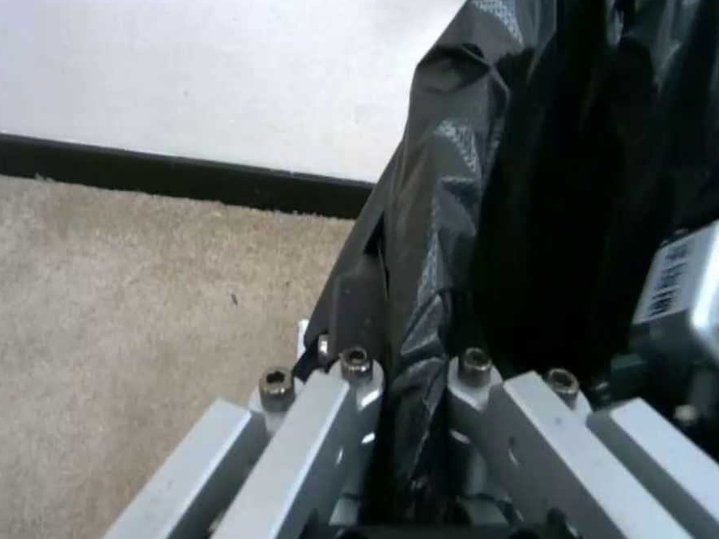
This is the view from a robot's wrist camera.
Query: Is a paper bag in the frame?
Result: no
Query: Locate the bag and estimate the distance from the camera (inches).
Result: (447,221), 4.5 inches
